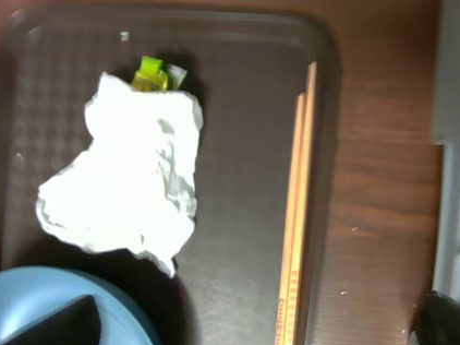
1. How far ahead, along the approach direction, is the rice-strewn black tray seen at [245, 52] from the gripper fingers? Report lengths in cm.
24.6
